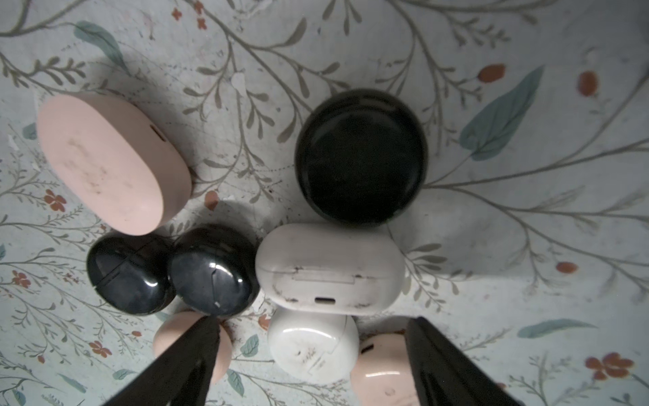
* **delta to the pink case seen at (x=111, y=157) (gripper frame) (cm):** left: 8.0; up: 6.2; forward: 2.3
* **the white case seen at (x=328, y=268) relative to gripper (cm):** right: 0.5; up: 2.1; forward: 1.1
